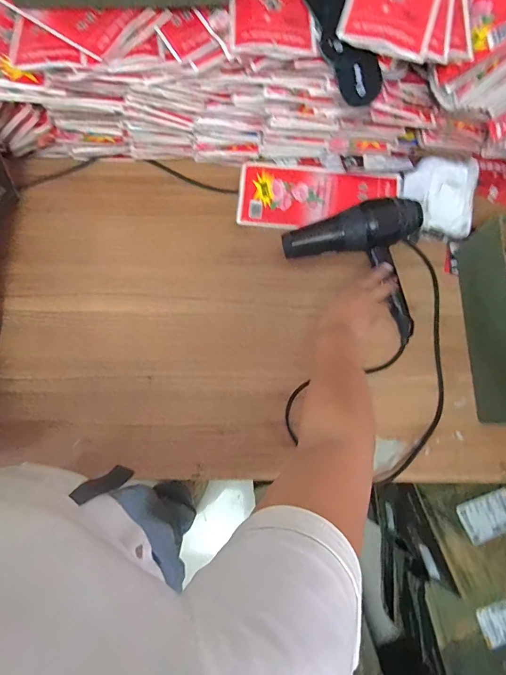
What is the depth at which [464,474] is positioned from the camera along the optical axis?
0.632 metres

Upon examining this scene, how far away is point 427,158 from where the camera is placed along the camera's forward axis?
2.286ft

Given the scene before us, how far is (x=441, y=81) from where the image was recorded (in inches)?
22.19

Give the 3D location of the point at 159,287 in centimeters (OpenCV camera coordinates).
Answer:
(-17.1, -9.1, 68.9)

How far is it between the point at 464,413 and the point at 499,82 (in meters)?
0.515

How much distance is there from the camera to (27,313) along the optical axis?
682 millimetres

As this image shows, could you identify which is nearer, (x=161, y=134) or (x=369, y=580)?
(x=161, y=134)

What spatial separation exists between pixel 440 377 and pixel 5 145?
0.892 meters

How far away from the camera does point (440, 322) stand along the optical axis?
0.700 metres

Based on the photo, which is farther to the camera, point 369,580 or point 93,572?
point 369,580

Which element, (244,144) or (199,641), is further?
(244,144)

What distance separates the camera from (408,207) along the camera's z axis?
0.644m

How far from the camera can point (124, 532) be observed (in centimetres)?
44.0

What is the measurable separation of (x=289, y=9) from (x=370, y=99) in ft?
0.554

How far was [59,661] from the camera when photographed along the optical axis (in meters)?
0.169

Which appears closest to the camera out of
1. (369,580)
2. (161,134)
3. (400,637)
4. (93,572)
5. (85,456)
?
(93,572)

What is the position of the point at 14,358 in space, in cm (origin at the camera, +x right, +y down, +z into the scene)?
(-41.6, 3.7, 66.1)

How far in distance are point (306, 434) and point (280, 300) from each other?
0.357 meters

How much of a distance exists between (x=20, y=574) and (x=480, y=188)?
0.852 m

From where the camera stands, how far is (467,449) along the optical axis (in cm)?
62.5

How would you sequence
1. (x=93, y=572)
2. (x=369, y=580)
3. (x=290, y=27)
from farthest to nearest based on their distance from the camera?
(x=369, y=580), (x=290, y=27), (x=93, y=572)

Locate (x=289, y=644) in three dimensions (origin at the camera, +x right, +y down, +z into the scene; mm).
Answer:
(17, 143, 176)

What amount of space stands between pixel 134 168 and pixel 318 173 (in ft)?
1.174
